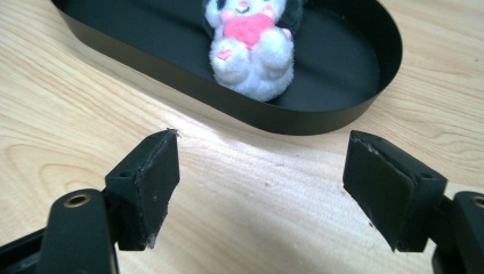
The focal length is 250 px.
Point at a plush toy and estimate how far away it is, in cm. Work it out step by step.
Location: (252, 43)
Opposite edges: (210, 50), (292, 50)
Span in the image = 292 − 210 = 82 px
Real span ≈ 4.9 cm
Distance from the camera = focal length × real span / span in the image = 250 × 4.9 / 82 = 14.9 cm
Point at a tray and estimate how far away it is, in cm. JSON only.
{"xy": [148, 32], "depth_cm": 21.3}
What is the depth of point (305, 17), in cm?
22.9
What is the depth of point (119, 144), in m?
0.17
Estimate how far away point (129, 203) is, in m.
0.07
